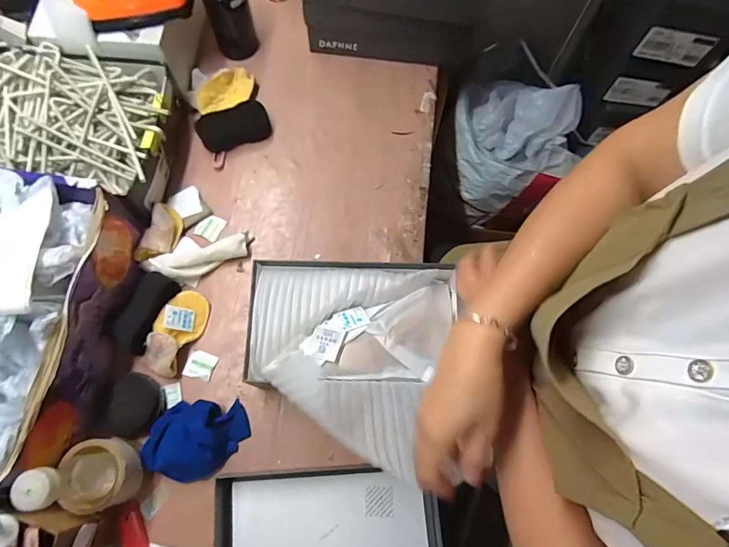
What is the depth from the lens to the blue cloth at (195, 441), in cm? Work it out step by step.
Edges: (148, 435), (250, 435)
True span parallel to the image plane ≈ 15.0 cm
Span in pixels = 250 - 148 = 102 px
Focal length ≈ 390 px
Depth = focal length * true span / span in pixels = 390 * 15.0 / 102 = 57.4 cm
